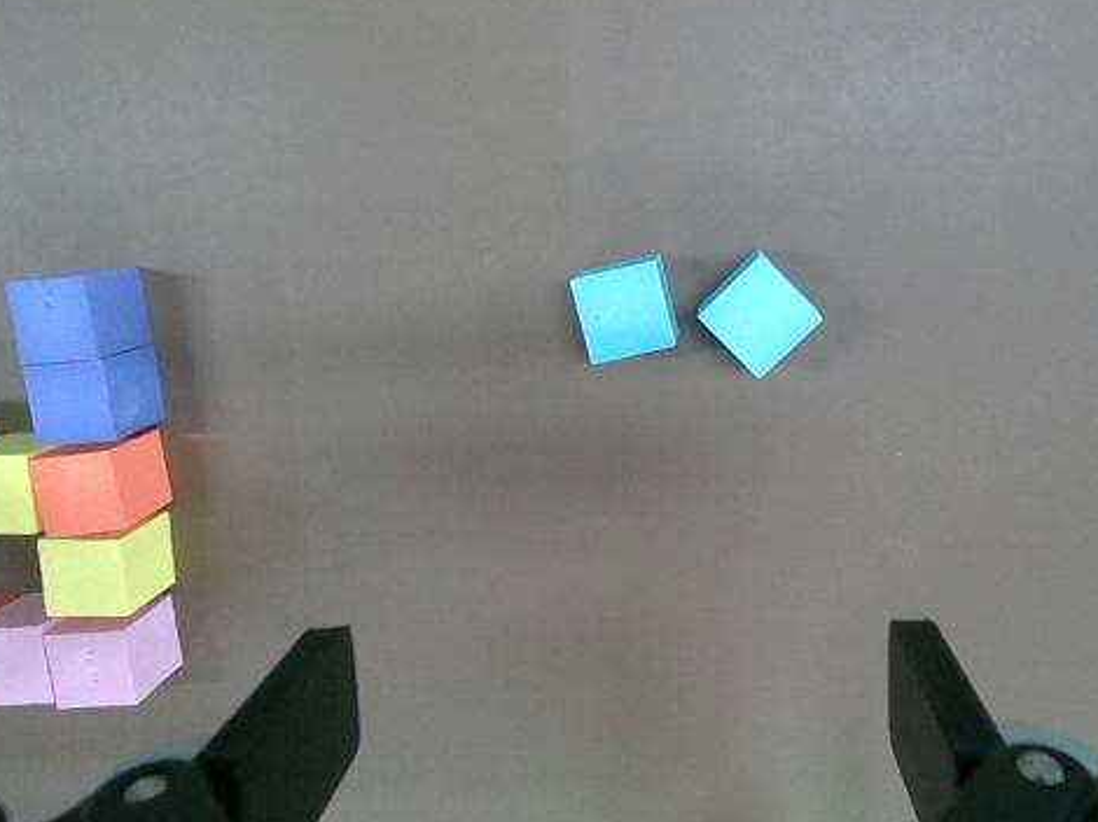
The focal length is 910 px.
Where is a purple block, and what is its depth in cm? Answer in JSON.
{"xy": [5, 643], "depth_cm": 66.2}
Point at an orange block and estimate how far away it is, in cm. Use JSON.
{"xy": [94, 491], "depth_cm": 64.5}
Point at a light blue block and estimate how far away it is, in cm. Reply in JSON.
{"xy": [758, 316], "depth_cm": 60.9}
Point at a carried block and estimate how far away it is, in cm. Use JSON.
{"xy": [108, 662], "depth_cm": 66.3}
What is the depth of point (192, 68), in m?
0.657
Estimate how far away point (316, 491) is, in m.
0.703
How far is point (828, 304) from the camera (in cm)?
65.7
